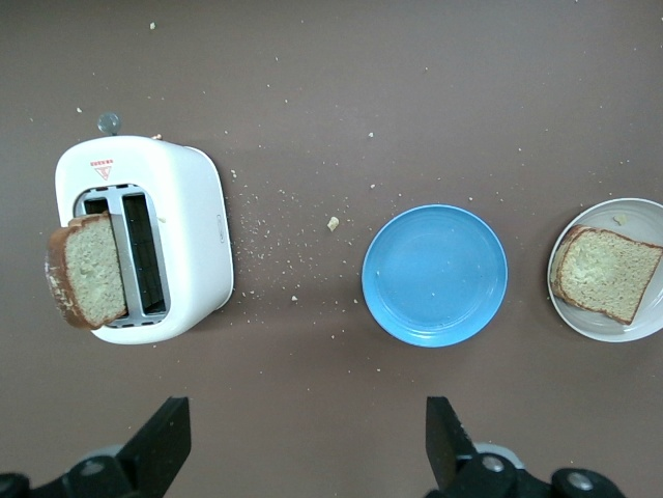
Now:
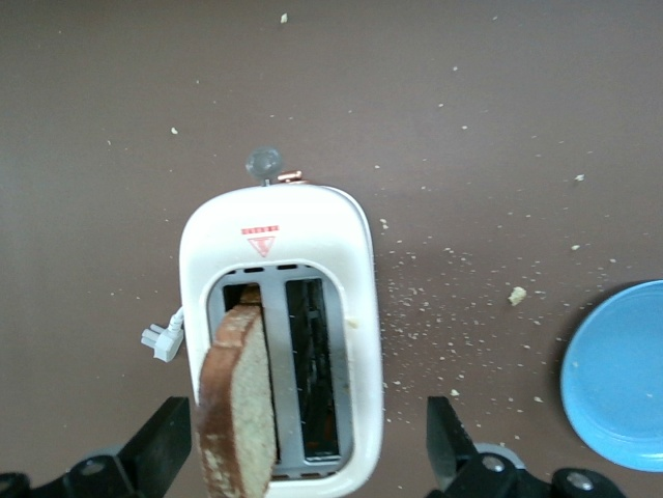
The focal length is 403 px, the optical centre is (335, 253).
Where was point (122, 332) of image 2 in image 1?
hidden
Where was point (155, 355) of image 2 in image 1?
hidden
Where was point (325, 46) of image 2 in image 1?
[183, 45]
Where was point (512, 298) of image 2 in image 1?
[329, 225]
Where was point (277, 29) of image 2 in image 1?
[148, 33]
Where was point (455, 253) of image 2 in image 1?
[286, 193]
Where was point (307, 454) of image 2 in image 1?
[146, 311]
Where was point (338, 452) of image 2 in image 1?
[165, 309]
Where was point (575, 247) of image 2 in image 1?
[372, 186]
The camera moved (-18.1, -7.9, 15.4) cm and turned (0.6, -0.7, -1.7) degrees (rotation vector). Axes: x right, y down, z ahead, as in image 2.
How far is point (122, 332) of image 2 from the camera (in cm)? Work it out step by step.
In image 1: hidden, so can't triangulate
Depth by eye: about 43.9 cm
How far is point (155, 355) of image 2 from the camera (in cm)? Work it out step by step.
In image 1: hidden, so can't triangulate
Depth by eye: about 41.9 cm
